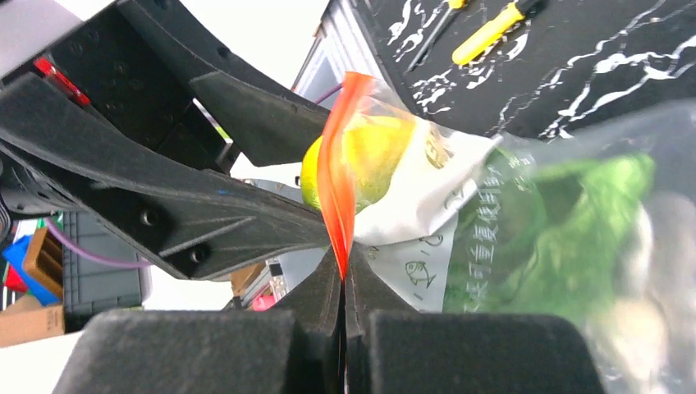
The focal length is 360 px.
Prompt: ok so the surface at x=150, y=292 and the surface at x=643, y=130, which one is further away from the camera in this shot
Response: surface at x=150, y=292

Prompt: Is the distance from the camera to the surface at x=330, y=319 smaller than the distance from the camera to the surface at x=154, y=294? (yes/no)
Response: yes

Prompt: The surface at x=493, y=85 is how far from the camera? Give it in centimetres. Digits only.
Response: 38.1

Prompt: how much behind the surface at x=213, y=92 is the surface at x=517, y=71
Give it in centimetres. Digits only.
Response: 18.9

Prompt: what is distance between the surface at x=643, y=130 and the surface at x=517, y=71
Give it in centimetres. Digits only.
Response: 12.7

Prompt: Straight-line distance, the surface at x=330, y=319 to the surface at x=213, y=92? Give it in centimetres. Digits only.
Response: 13.9

